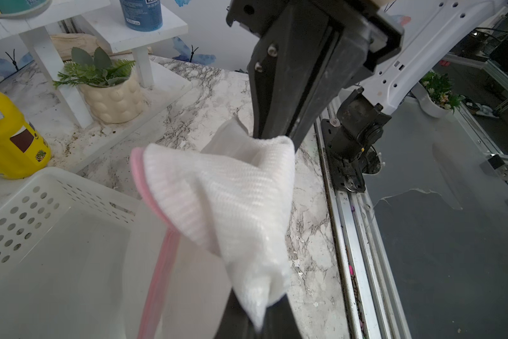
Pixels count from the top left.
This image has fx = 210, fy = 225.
If a hook dragged the potted plant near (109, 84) horizontally until it lined up with the picture's centre, would it move right or left?
A. left B. right
Answer: B
Of the left or right border of the picture, which does the potted plant sit nearer to?
A. left B. right
Answer: A
